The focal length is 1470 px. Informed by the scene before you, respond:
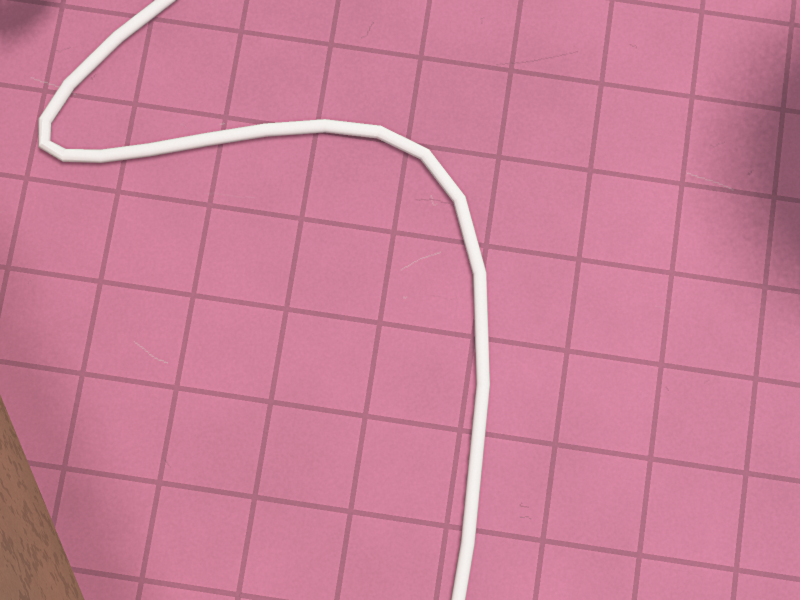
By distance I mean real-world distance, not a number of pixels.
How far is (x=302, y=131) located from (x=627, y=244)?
0.261 feet

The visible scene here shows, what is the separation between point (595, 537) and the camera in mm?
325

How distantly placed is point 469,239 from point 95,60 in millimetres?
97

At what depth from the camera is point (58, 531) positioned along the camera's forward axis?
32.4 centimetres

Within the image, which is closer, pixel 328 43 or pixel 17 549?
pixel 17 549

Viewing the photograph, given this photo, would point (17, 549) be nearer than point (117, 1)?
Yes

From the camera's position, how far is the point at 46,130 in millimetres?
339

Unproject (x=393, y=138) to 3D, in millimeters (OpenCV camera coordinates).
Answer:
(-2, -37, 340)

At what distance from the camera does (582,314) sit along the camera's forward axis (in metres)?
0.335

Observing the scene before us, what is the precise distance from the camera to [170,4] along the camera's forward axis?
1.140 ft

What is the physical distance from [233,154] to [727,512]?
0.139 m

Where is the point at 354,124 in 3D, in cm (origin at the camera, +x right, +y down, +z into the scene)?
(-1.1, -4.1, 34.0)

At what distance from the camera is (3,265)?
33.6 centimetres

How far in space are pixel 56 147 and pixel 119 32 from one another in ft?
0.102

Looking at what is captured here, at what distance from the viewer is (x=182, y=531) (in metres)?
0.324

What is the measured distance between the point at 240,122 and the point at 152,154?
0.022 metres

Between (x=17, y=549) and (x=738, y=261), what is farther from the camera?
(x=738, y=261)

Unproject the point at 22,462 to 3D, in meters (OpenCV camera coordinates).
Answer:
(-0.083, 0.036, 0.321)

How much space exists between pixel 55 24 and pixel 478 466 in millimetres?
144

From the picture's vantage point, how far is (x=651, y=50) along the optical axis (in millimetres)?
348

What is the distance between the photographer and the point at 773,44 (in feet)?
1.142
